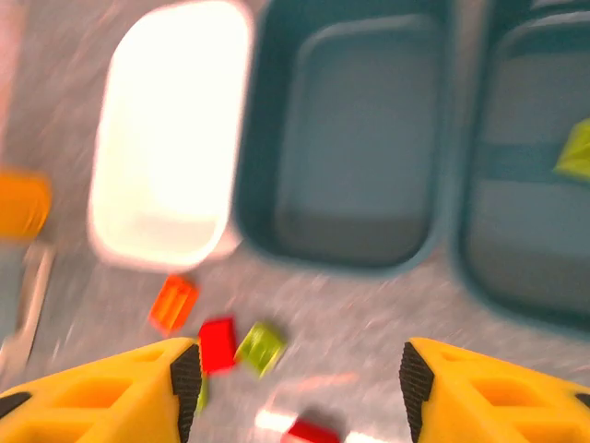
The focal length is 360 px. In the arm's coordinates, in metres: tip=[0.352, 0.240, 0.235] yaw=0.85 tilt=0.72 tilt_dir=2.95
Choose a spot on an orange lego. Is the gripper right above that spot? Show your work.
Orange lego: pixel (177, 297)
Where the gripper would land: (409, 299)
Gap right in the picture ≈ -0.219 m
Gap up in the picture ≈ -0.002 m
Picture right, in the arm's axes = (cos(yaw), sin(yaw)) = (cos(0.85), sin(0.85)) = (0.660, 0.751)
Picture up, in the arm's axes = (-sin(yaw), cos(yaw)) = (-0.751, 0.660)
Move = gap right · picture right + gap up · picture up = -0.219 · (0.660, 0.751) + (-0.002) · (-0.751, 0.660) = (-0.143, -0.166) m
Goal = tip + move = (0.352, 0.240) + (-0.143, -0.166) = (0.209, 0.074) m
Distance to move = √((-0.143)² + (-0.166)²) = 0.219 m
Lined up (within 0.02 m)? 0.219 ≥ 0.02, so no
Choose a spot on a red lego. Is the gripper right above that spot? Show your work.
Red lego: pixel (216, 334)
Where the gripper would land: (409, 299)
Gap right in the picture ≈ -0.173 m
Gap up in the picture ≈ -0.035 m
Picture right, in the arm's axes = (cos(yaw), sin(yaw)) = (cos(0.85), sin(0.85)) = (0.660, 0.751)
Picture up, in the arm's axes = (-sin(yaw), cos(yaw)) = (-0.751, 0.660)
Move = gap right · picture right + gap up · picture up = -0.173 · (0.660, 0.751) + (-0.035) · (-0.751, 0.660) = (-0.088, -0.153) m
Goal = tip + move = (0.352, 0.240) + (-0.088, -0.153) = (0.264, 0.087) m
Distance to move = √((-0.088)² + (-0.153)²) = 0.177 m
Lined up (within 0.02 m)? 0.177 ≥ 0.02, so no
